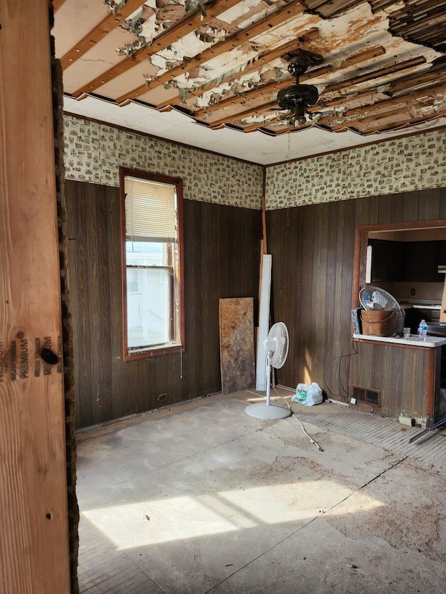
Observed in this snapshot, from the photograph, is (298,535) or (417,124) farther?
(417,124)

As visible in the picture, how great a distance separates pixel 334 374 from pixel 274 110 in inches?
123

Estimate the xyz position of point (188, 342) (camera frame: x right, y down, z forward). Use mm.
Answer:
(-425, 558, 4840)

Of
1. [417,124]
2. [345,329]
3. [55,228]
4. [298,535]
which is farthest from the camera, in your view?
[345,329]

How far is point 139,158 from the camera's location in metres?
4.24

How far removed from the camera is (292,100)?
2.81 meters

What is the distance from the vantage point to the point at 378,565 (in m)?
2.17

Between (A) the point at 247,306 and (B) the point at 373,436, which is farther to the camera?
(A) the point at 247,306

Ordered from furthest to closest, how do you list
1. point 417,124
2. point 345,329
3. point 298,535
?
point 345,329 > point 417,124 > point 298,535

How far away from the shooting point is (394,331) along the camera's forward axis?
4.46 metres

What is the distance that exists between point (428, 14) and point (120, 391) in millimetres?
3977

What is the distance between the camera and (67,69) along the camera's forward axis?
2811 millimetres

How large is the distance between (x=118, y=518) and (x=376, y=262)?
17.1ft

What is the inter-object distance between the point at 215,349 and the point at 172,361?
0.71 m

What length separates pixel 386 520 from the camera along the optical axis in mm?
2568

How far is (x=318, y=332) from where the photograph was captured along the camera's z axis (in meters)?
5.05

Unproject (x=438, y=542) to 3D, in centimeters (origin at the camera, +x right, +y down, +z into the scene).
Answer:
(130, 148, 236)

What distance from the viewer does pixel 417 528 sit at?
2490 millimetres

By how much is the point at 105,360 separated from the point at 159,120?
2.49m

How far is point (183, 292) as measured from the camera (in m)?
4.70

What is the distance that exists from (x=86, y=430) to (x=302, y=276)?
3178 mm

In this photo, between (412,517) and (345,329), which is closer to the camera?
(412,517)

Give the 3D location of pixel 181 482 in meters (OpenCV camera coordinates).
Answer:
(-0.32, 1.42, 3.01)
